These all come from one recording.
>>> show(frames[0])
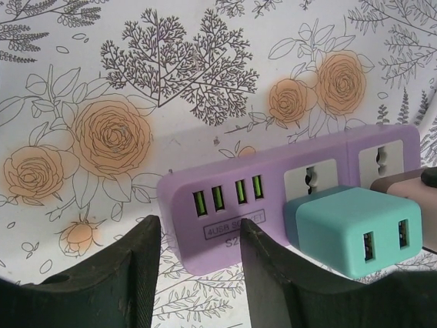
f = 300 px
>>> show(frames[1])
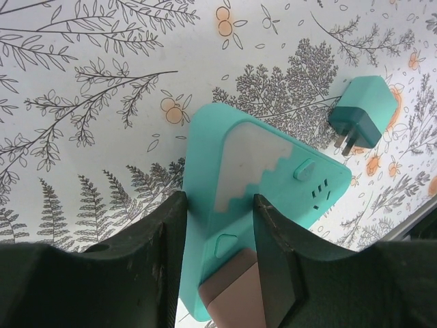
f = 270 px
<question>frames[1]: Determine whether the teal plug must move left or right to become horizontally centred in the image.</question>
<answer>Left</answer>
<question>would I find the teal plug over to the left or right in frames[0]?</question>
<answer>Right</answer>
